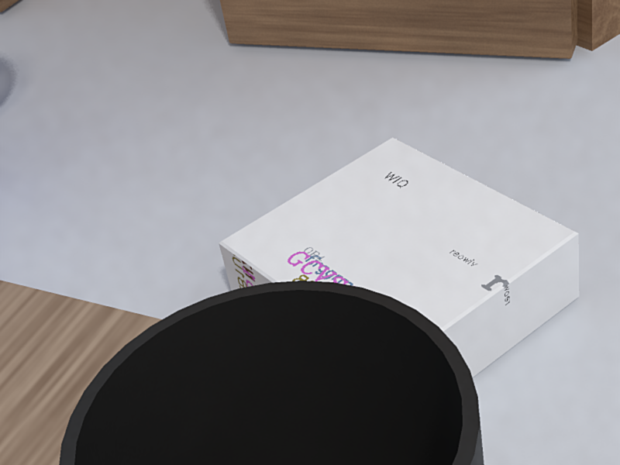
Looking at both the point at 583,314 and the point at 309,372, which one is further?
the point at 583,314

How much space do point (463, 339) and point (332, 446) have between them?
0.068m

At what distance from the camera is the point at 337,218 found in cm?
35.7

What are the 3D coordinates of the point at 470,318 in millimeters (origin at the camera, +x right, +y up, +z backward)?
(46, -25, -316)

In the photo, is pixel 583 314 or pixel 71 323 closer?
pixel 583 314

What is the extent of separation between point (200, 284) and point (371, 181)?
7.0cm

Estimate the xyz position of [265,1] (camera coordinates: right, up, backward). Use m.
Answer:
(-0.020, 0.104, -0.495)

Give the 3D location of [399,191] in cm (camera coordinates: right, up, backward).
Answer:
(2.9, 1.3, -36.3)

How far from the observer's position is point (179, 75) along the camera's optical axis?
0.506 metres

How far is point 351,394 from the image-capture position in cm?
25.2

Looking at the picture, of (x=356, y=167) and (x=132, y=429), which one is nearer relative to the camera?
(x=132, y=429)

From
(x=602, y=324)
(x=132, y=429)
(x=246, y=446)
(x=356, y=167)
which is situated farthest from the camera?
(x=356, y=167)

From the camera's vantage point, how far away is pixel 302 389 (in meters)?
0.255

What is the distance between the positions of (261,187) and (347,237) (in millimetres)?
85

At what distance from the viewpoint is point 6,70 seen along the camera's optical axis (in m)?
0.537

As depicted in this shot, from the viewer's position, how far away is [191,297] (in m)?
0.381

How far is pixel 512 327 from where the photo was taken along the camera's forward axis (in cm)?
33.2

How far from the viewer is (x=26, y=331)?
380 millimetres

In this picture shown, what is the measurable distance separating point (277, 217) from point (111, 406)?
0.146 metres

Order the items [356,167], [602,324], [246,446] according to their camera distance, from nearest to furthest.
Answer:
[246,446] < [602,324] < [356,167]

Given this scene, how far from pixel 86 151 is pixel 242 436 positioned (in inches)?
9.28

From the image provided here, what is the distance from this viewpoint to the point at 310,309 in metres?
0.238

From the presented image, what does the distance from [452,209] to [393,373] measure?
0.121 m
